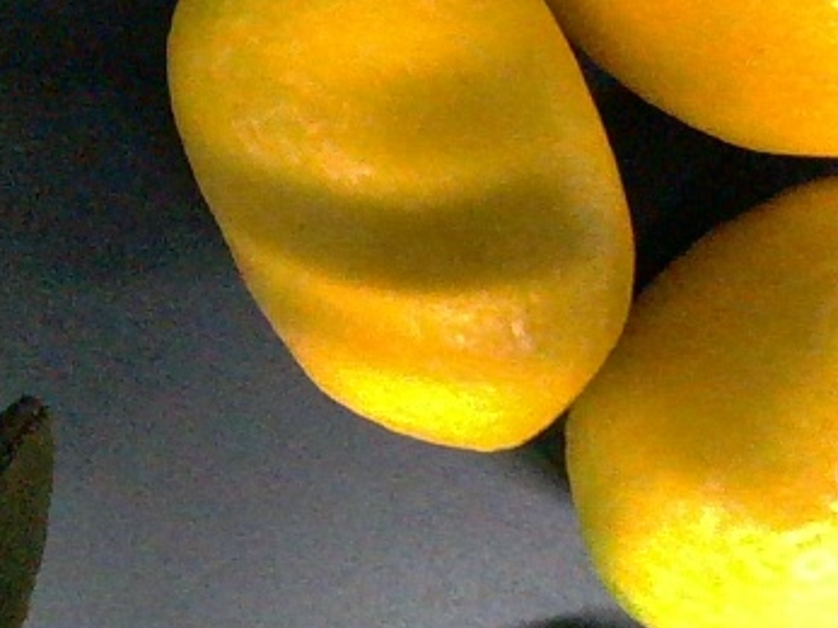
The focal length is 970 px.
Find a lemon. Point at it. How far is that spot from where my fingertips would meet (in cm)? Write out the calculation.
Where the fingertips would meet: pixel (443, 440), depth: about 10.0 cm
Lemon: pixel (404, 150), depth: about 11.3 cm
Forward = object depth - fingertip depth = 11.3 - 10.0 = 1.3 cm
Right of the fingertips: about -0.4 cm
Down from the fingertips: about -3.1 cm
Total distance = sqrt(forward^2 + right^2 + down^2) = sqrt(1.3^2 + (-0.4)^2 + (-3.1)^2) = 3.4 cm
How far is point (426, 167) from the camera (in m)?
0.113
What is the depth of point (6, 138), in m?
0.155
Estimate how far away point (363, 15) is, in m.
0.113
